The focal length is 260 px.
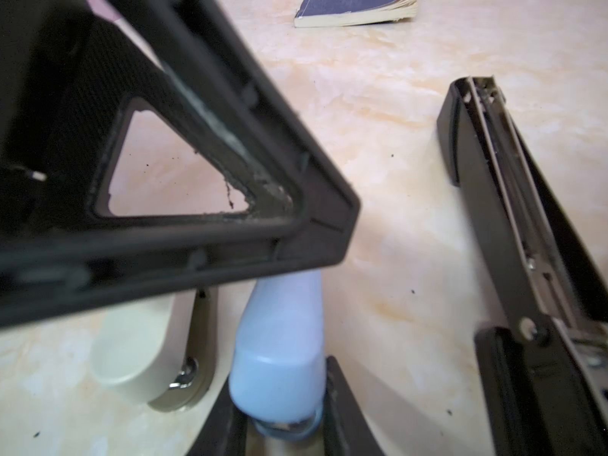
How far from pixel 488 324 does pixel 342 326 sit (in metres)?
0.058

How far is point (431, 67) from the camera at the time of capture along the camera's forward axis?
227mm

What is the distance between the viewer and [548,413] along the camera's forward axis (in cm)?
7.8

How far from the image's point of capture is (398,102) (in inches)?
7.90

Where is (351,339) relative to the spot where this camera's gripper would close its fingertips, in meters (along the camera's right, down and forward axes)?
(0.028, -0.008, 0.013)

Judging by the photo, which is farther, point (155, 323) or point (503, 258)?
point (503, 258)

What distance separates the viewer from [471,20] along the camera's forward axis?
0.274m

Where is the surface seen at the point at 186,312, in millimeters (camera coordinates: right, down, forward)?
(-41, 27, 84)

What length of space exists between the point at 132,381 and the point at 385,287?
100mm

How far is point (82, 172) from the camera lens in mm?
69

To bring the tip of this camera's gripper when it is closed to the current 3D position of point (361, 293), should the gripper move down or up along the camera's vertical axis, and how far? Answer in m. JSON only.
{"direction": "up", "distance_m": 0.023}

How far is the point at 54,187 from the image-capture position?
66mm

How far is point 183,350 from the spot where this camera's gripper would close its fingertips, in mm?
36

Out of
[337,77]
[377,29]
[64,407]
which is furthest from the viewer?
[377,29]

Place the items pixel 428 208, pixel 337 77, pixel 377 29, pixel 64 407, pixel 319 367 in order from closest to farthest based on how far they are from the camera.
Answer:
pixel 319 367, pixel 64 407, pixel 428 208, pixel 337 77, pixel 377 29

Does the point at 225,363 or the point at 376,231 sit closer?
the point at 225,363

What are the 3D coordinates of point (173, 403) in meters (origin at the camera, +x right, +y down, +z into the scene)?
(-0.047, 0.059, 0.087)

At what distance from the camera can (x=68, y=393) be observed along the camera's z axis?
0.096 metres

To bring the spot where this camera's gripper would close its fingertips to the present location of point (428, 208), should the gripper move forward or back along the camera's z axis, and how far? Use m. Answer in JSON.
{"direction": "forward", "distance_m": 0.049}

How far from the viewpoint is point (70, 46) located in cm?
6.3

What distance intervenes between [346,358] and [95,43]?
12.9cm

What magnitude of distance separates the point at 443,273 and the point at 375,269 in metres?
0.030

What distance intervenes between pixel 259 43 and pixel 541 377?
32.8 cm

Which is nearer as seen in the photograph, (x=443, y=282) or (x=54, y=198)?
(x=54, y=198)

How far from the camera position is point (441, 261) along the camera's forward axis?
126 mm

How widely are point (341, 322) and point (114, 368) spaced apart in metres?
0.081

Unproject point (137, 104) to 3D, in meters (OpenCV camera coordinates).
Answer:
(-0.053, -0.036, 0.076)
